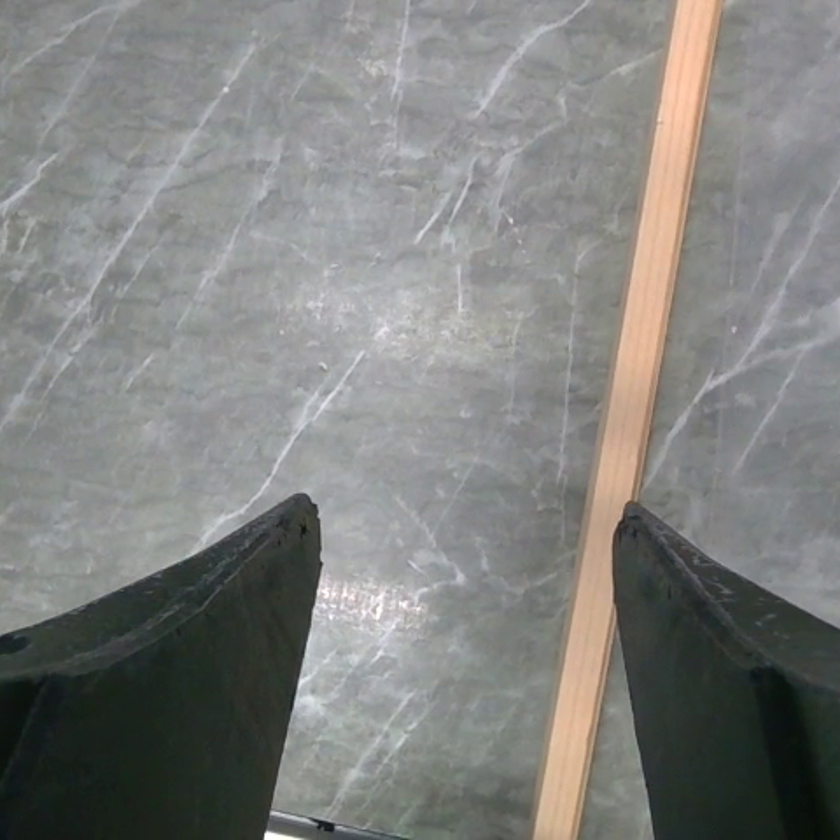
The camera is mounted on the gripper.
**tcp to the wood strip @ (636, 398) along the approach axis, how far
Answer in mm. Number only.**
110

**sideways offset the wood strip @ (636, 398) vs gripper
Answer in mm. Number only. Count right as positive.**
58

